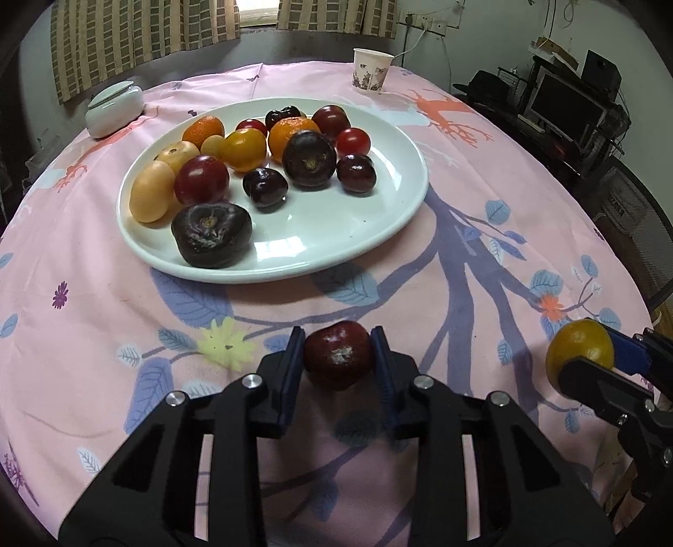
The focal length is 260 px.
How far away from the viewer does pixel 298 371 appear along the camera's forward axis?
0.094 metres

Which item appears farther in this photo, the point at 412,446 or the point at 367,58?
the point at 367,58

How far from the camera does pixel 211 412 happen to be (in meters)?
0.066

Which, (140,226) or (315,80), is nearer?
(140,226)

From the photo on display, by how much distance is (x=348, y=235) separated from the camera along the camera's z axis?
0.166m

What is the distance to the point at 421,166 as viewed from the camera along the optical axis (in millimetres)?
182

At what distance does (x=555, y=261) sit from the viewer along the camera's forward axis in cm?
17.5

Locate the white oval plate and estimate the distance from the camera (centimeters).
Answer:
(379, 236), 13.1 centimeters

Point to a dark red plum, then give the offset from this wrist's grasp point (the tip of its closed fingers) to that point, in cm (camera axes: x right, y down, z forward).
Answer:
(339,354), offset (0.1, 0.1, -2.8)

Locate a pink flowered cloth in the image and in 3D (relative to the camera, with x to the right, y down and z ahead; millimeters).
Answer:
(484, 269), at (107, 2, 166)

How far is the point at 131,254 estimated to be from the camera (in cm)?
14.9

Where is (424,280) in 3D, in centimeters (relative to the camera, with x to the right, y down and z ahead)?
(5.6, 0.9, 15.8)

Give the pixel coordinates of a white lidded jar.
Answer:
[114,110]

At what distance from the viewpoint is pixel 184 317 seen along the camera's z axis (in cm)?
12.8

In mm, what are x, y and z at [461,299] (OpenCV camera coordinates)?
(80, 21, 152)

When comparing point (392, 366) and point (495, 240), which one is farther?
point (495, 240)

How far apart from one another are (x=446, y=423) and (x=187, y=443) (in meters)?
0.074

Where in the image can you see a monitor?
[568, 105]

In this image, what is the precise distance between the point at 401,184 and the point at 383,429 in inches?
6.69

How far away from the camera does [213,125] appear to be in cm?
19.8

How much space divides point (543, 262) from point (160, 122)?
0.534 meters

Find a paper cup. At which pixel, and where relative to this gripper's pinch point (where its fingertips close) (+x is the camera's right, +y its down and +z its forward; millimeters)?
(371, 70), offset (60, -370, 214)

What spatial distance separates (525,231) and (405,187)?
0.131 metres
